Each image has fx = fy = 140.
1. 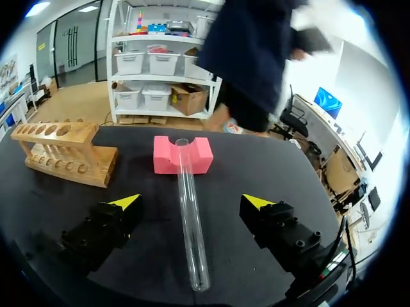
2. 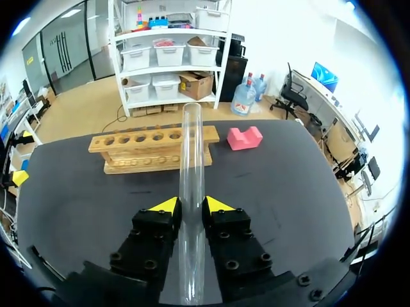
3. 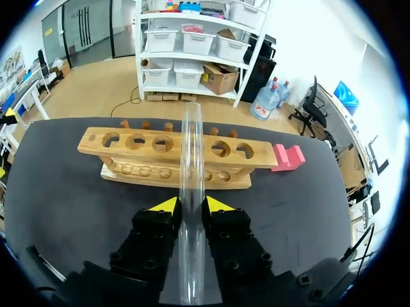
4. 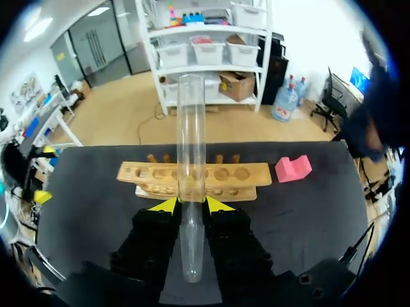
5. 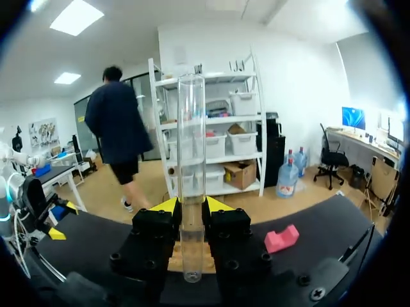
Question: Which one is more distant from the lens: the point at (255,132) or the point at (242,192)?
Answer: The point at (242,192)

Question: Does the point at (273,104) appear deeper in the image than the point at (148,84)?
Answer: No

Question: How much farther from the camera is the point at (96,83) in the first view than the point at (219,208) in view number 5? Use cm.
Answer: 215.7 cm

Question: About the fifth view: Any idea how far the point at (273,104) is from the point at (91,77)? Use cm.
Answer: 468.5 cm

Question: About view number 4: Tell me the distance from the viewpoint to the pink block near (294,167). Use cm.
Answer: 24.3 cm

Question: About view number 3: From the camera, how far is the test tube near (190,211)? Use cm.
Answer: 10.2 cm

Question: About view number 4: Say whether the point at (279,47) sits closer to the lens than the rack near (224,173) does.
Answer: No

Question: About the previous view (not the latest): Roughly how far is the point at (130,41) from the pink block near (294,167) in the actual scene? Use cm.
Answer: 348.7 cm

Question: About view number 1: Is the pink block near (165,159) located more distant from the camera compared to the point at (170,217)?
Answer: Yes

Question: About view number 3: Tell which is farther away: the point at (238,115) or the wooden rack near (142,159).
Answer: The point at (238,115)

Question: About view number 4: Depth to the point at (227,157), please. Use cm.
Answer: 30.2 cm

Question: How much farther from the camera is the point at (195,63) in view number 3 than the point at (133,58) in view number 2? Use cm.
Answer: 32.0 cm

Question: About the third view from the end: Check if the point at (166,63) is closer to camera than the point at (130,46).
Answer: Yes

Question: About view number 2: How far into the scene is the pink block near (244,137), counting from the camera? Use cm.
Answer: 32.9 cm

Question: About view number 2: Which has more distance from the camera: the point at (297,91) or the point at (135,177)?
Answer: The point at (297,91)

